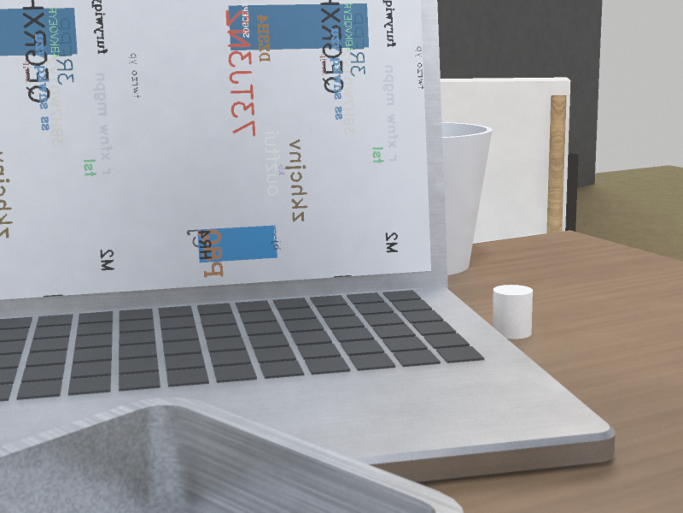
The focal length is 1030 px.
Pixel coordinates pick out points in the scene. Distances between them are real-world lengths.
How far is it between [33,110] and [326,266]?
163 mm

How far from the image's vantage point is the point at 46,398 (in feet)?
1.30

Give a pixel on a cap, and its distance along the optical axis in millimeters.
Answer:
[512, 311], 491 millimeters

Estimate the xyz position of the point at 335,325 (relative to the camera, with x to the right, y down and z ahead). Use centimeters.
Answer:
(-0.3, 3.2, 47.8)

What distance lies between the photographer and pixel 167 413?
1.008 ft

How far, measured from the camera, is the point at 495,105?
187.5 centimetres

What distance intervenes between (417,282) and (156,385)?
0.598 feet

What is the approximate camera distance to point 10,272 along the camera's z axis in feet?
1.65

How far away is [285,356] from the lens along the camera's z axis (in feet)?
1.43

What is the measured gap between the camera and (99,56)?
50.2cm

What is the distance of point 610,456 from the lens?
14.06 inches

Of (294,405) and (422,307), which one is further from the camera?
(422,307)

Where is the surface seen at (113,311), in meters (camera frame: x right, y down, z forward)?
(-0.112, 0.027, 0.509)

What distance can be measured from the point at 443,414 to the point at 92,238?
0.716 ft

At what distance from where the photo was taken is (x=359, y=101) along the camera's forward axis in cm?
52.9

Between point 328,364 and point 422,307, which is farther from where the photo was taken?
point 422,307

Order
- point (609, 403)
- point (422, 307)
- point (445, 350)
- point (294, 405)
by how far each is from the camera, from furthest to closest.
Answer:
point (422, 307) → point (445, 350) → point (609, 403) → point (294, 405)

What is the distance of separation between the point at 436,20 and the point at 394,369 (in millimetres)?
205
